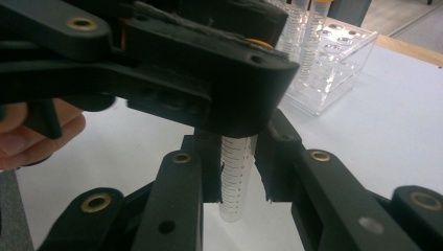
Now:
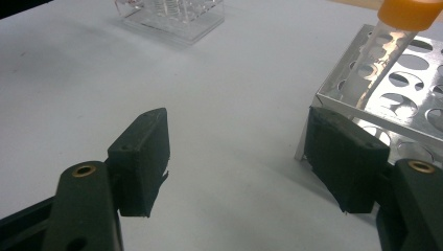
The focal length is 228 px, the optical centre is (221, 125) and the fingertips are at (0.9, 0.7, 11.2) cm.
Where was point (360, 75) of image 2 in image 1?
out of view
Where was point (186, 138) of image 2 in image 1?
out of view
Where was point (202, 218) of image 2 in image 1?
out of view
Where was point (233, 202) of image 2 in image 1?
out of view
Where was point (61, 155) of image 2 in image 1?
out of view
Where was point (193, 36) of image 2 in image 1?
[323, 107]
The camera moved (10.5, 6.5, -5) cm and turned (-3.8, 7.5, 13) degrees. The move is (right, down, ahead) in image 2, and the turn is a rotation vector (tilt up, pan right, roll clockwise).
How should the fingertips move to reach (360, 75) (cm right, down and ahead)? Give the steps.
Match in image 1: out of view, so can't triangulate
Depth by eye ≈ 12.1 cm
Right of the camera = (x − centre x) × depth / focal length = (360 − 221) × 12.1 / 228 = 7.4 cm
Down from the camera = (y − centre y) × depth / focal length = (75 − 125) × 12.1 / 228 = -2.7 cm
From the fingertips = (right, down, depth) − fingertips = (7.4, -2.7, 12.1) − (0.9, 0.7, 11.2) = (6.5, -3.4, 0.9) cm
Would closing now pinch that exact spot? no
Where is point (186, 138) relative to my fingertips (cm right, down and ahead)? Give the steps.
Match in image 1: out of view, so can't triangulate
Depth by eye ≈ 21.0 cm
Right of the camera = (x − centre x) × depth / focal length = (186 − 221) × 21.0 / 228 = -3.2 cm
Down from the camera = (y − centre y) × depth / focal length = (138 − 125) × 21.0 / 228 = 1.2 cm
From the fingertips = (right, down, depth) − fingertips = (-3.2, 1.2, 21.0) − (0.9, 0.7, 11.2) = (-4.1, 0.5, 9.8) cm
Would closing now pinch that exact spot? no
